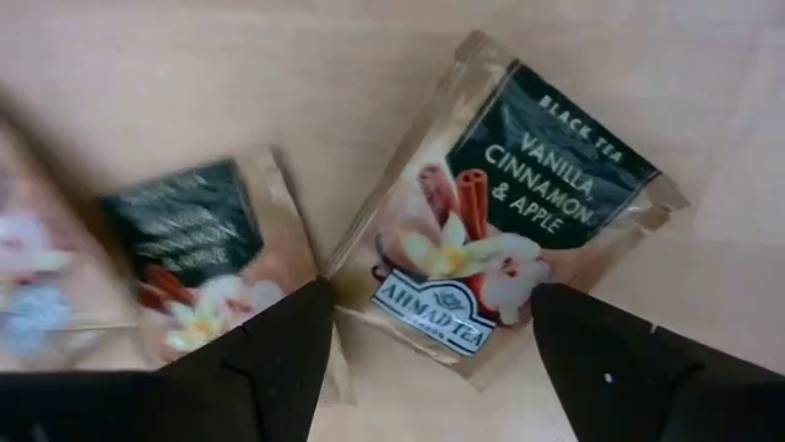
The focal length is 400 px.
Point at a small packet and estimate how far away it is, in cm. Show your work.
Position in the image: (516, 198)
Edges: (405, 340), (584, 112)
Apparent span = √((584 − 405)² + (340 − 112)²) = 290 px
Physical span ≈ 7.1 cm
Distance from the camera = focal length × physical span / apparent span = 400 × 7.1 / 290 = 9.8 cm
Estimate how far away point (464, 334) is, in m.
0.105
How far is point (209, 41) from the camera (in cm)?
8.9
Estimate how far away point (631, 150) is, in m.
0.087
